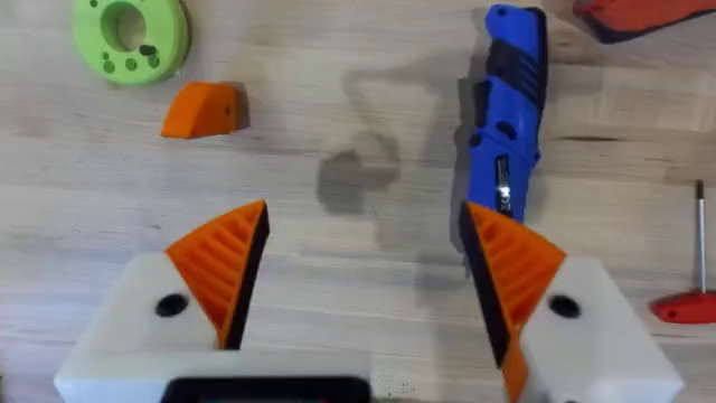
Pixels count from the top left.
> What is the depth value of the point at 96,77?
It's 35.2 cm away.
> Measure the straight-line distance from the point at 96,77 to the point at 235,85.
It comes to 12.1 cm.
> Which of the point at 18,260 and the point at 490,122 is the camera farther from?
Farther: the point at 18,260
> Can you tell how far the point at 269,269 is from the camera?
Maybe 38.3 cm.
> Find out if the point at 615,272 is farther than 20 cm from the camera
Yes
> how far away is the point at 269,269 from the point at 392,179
Just about 14.2 cm.
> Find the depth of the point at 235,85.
Maybe 34.8 cm.
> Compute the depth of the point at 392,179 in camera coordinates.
It's about 35.8 cm away.
